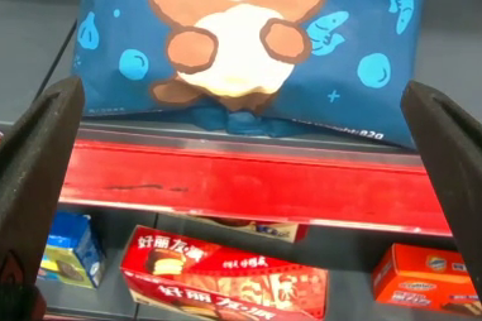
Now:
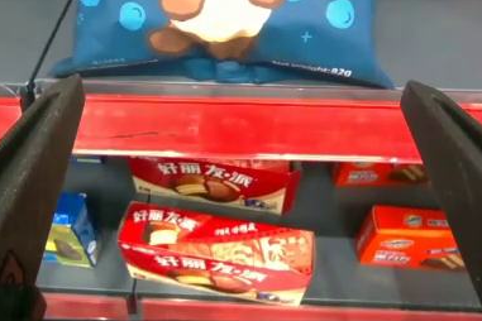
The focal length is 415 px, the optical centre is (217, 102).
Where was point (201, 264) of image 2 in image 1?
[207, 298]
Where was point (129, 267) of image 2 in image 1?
[132, 292]
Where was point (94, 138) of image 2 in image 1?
[91, 188]
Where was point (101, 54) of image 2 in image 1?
[98, 103]
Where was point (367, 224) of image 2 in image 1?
[386, 262]
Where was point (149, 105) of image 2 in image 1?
[152, 157]
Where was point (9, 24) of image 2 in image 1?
[8, 52]
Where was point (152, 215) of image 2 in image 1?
[158, 242]
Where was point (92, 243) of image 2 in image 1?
[96, 264]
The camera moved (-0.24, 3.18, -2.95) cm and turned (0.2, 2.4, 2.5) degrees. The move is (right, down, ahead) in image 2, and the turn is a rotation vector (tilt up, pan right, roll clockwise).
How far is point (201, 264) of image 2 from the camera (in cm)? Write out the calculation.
Match in image 1: (207, 298)
Lens distortion: small
Corrected for the turn = (207, 298) rotated by (-0.2, -2.4, -2.5) degrees = (198, 301)
Shift in y = 301 − 264 = 37 px
Pixels from centre = 301 − 102 = 199 px
Depth = (focal length × move down − pixels from centre × move ahead) / shift = (415 × 3.18 − 199 × (-2.95)) / 37 = (1319.7 − (-587.05)) / 37 = 1906.75 / 37 = 51.5 cm
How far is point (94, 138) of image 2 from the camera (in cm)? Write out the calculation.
Match in image 1: (91, 188)
Lens distortion: small
Corrected for the turn = (91, 188) rotated by (-0.2, -2.4, -2.5) degrees = (76, 197)
Shift in y = 197 − 138 = 59 px
Pixels from centre = 197 − 102 = 95 px
Depth = (focal length × move down − pixels from centre × move ahead) / shift = (415 × 3.18 − 95 × (-2.95)) / 59 = (1319.7 − (-280.25)) / 59 = 1599.95 / 59 = 27.1 cm
